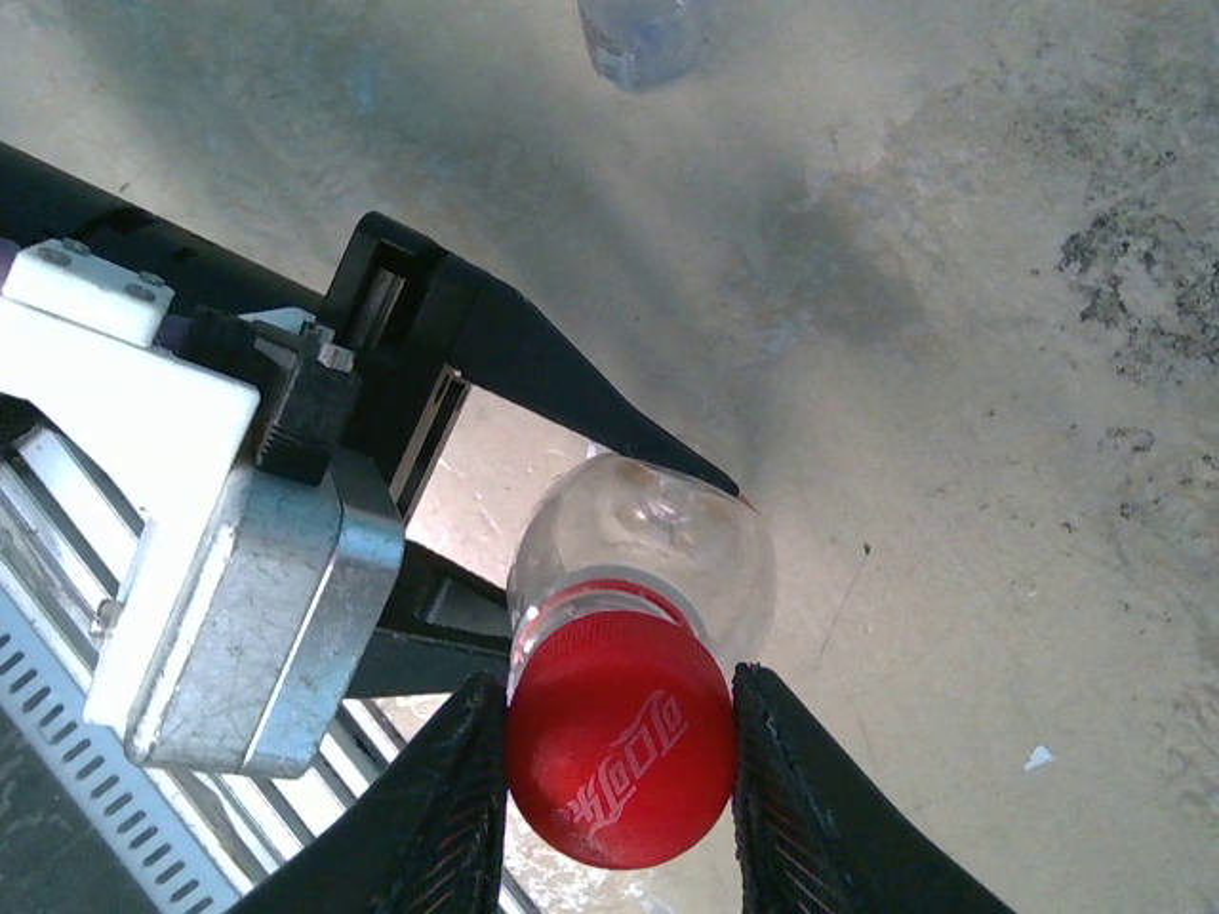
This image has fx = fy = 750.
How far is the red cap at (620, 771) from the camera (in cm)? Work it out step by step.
True size: about 3.1 cm
Opposite edges: (620, 612), (620, 867)
Apparent size = 867 - 612 = 255 px
Distance = focal length * true size / apparent size = 750 * 3.1 / 255 = 9.1 cm
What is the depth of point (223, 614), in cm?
9.3
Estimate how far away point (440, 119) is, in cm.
34.2
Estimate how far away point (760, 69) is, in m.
0.332
